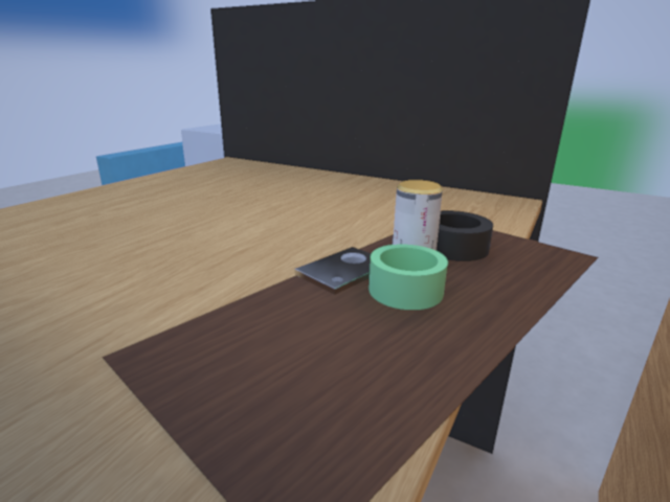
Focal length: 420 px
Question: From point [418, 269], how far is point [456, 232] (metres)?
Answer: 0.102 m

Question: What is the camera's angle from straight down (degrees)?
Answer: 67°

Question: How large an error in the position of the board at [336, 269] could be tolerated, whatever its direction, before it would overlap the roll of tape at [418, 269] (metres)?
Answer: 0.009 m

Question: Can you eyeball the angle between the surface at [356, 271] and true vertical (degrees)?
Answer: 89°

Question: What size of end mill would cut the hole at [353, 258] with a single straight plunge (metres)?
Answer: 0.038 m

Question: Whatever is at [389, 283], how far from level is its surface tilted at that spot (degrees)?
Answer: 90°

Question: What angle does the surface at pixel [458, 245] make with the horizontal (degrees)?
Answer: 90°

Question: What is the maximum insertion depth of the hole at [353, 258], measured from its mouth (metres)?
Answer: 0.007 m

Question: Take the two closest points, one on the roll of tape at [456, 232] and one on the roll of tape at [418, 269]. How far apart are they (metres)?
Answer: 0.080 m

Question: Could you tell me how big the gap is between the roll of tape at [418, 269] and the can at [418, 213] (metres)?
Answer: 0.018 m

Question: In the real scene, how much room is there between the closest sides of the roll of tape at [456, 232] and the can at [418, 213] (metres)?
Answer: 0.007 m

